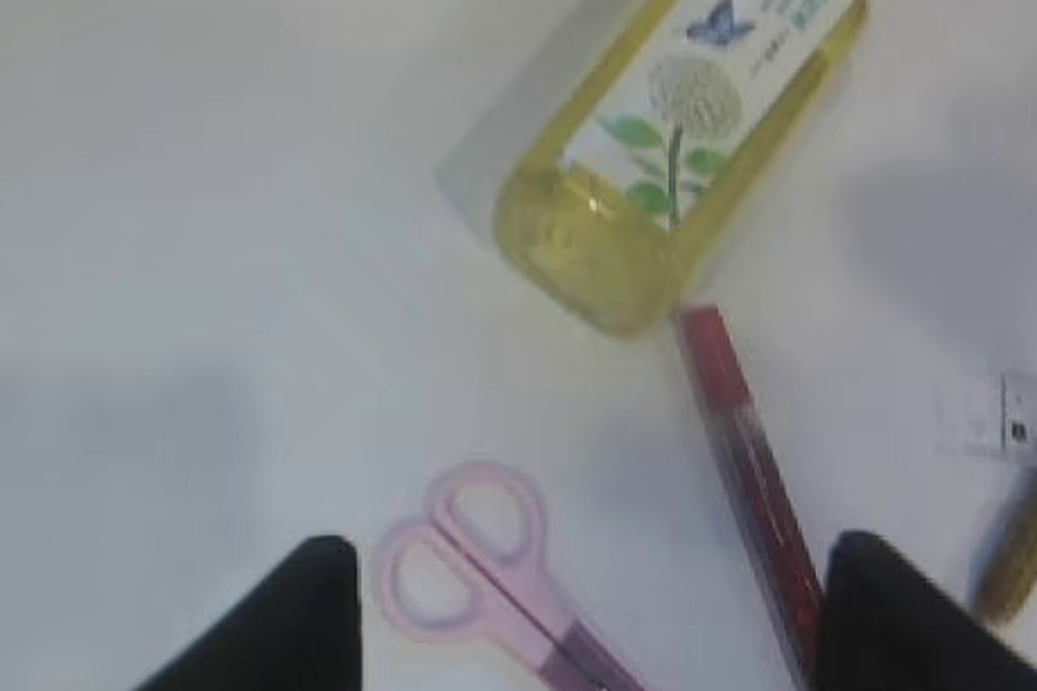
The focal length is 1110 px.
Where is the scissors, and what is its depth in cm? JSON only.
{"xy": [518, 608], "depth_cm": 31.6}
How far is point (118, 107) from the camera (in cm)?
33.6
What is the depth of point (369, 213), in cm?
34.5
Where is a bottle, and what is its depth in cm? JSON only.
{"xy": [613, 206], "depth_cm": 29.9}
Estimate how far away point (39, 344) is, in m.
0.309
